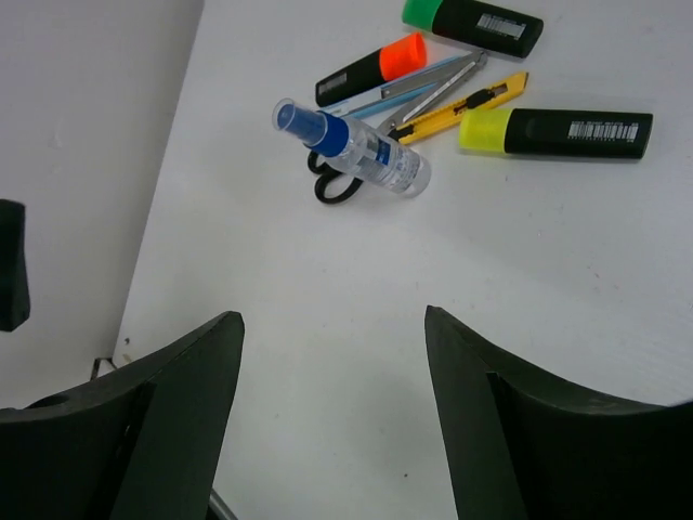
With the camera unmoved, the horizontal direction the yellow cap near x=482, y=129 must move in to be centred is left.
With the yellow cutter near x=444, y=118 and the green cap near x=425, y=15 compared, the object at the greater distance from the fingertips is the green cap.
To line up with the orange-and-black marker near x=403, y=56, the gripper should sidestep right.
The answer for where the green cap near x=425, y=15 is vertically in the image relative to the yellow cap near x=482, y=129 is up.
